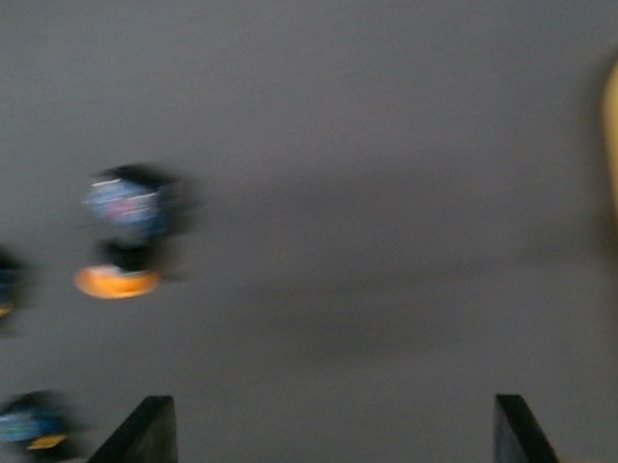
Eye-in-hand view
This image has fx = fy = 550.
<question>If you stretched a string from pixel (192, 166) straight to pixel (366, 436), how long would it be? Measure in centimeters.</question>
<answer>22.1</answer>
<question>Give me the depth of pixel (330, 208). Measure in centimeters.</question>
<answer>32.6</answer>
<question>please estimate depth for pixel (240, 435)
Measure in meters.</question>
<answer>0.419</answer>
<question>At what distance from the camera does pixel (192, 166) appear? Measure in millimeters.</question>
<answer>343</answer>
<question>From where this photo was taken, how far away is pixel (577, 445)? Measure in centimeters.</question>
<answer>33.8</answer>
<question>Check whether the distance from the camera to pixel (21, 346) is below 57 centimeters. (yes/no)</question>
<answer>Yes.</answer>
